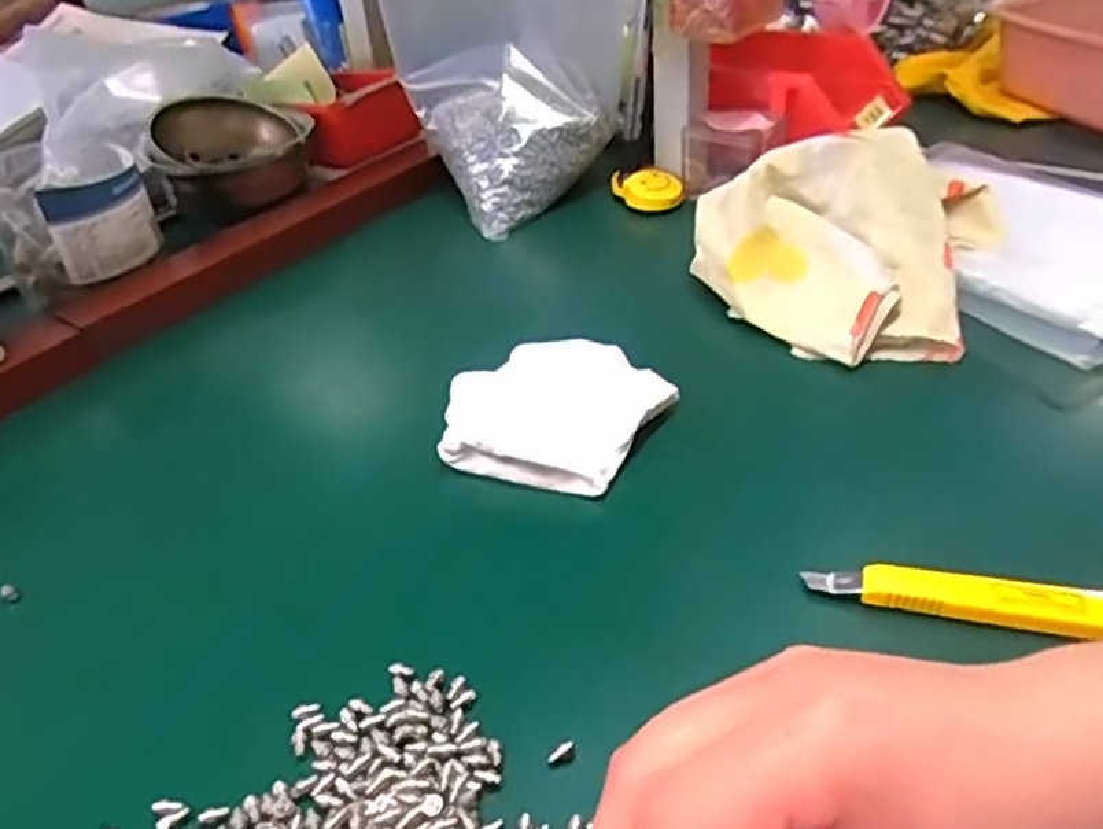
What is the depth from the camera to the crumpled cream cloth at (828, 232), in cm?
52.7
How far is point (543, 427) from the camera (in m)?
0.440
